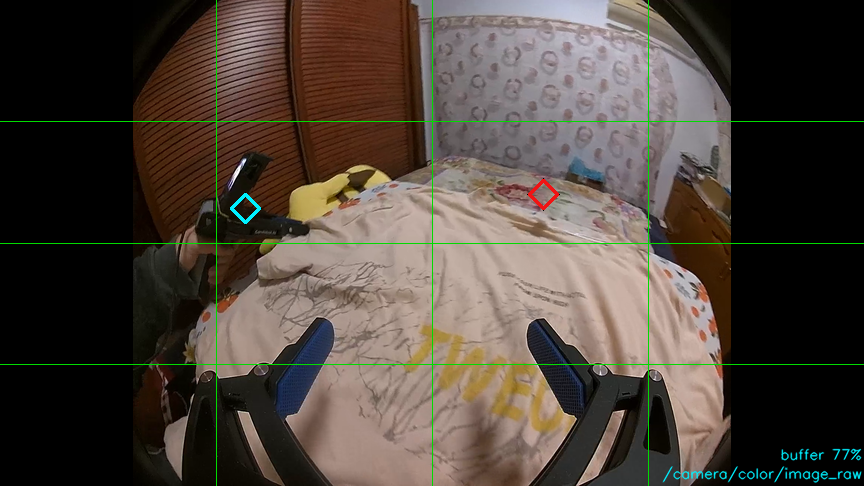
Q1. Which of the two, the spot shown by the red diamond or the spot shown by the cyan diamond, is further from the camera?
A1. The spot shown by the red diamond is farther.

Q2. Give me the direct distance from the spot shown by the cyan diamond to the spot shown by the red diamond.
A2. Around 118.6 cm.

